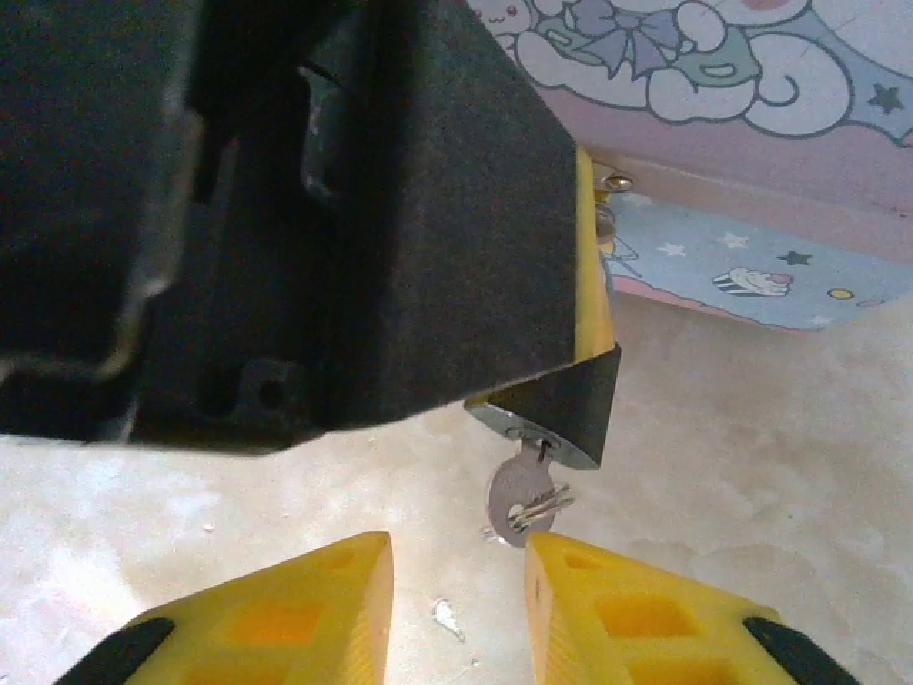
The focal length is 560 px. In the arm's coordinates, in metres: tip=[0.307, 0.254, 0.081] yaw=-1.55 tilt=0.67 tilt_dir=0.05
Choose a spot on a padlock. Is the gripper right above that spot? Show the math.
Padlock: at (539, 425)
Going straight down, the gripper lands at: (463, 522)
Error right in the image ~ 0.015 m
Error up in the image ~ 0.023 m
Image right, in the arm's axes = (cos(yaw), sin(yaw)) = (cos(-1.55), sin(-1.55)) = (0.021, -1.000)
Image up, in the arm's axes = (-sin(yaw), cos(yaw)) = (1.000, 0.021)
Move = error right * image right + error up * image up = 0.015 * (0.021, -1.000) + 0.023 * (1.000, 0.021) = (0.023, -0.015) m
New position = tip + move = (0.307, 0.254) + (0.023, -0.015) = (0.330, 0.239) m
Distance to move = sqrt(0.023**2 + (-0.015)**2) = 0.027 m
Lined up (within 0.02 m)? 0.027 >= 0.02, so no
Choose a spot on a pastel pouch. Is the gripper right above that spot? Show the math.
Pastel pouch: at (742, 229)
Going straight down, the gripper lands at: (463, 522)
Error right in the image ~ 0.061 m
Error up in the image ~ 0.065 m
Image right, in the arm's axes = (cos(yaw), sin(yaw)) = (cos(-1.55), sin(-1.55)) = (0.021, -1.000)
Image up, in the arm's axes = (-sin(yaw), cos(yaw)) = (1.000, 0.021)
Move = error right * image right + error up * image up = 0.061 * (0.021, -1.000) + 0.065 * (1.000, 0.021) = (0.066, -0.060) m
New position = tip + move = (0.307, 0.254) + (0.066, -0.060) = (0.373, 0.194) m
Distance to move = sqrt(0.066**2 + (-0.060)**2) = 0.089 m
Lined up (within 0.02 m)? 0.089 >= 0.02, so no
